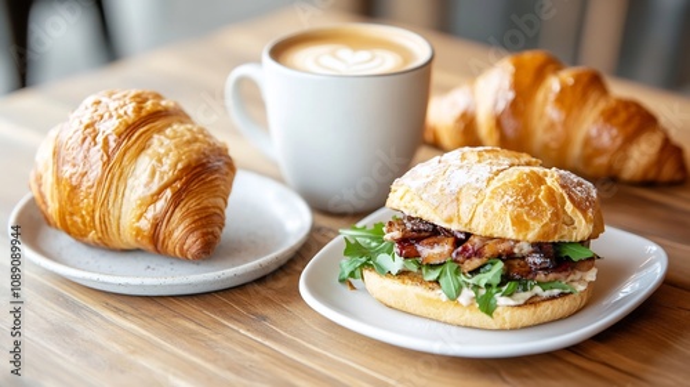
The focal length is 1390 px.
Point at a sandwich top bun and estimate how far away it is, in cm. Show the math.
Pixel: (500, 196)
Edge pixels: (395, 183), (599, 210)
Apparent size = sqrt((599 - 395)**2 + (210 - 183)**2) = 206 px
Actual size ~ 9.8 cm
Depth = focal length * actual size / apparent size = 1390 * 9.8 / 206 = 66.1 cm
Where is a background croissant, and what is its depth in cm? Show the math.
Pixel: (556, 120)
Edge pixels: (432, 98), (681, 151)
Apparent size = sqrt((681 - 432)**2 + (151 - 98)**2) = 255 px
Actual size ~ 15.2 cm
Depth = focal length * actual size / apparent size = 1390 * 15.2 / 255 = 82.9 cm
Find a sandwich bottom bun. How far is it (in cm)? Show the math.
Pixel: (468, 315)
Edge pixels: (366, 288), (578, 310)
Apparent size = sqrt((578 - 366)**2 + (310 - 288)**2) = 213 px
Actual size ~ 10.1 cm
Depth = focal length * actual size / apparent size = 1390 * 10.1 / 213 = 65.9 cm
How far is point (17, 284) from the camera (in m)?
0.707
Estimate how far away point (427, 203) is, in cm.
66.1
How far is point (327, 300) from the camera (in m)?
0.672
